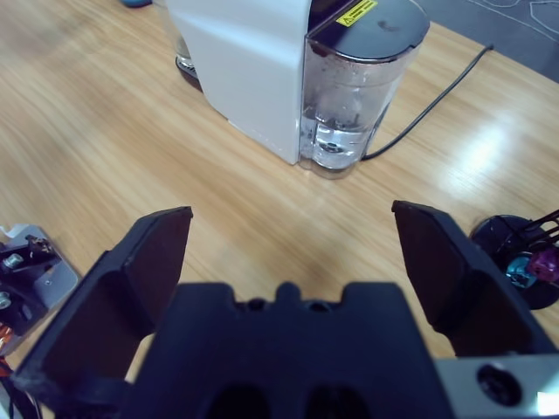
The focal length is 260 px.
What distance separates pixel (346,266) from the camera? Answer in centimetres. 30 centimetres
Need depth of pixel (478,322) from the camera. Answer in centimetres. 7 centimetres
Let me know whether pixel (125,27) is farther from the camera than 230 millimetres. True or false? true
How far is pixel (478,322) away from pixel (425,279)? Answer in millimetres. 23 millimetres
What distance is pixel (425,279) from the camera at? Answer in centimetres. 9 centimetres
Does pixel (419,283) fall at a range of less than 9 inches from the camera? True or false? true
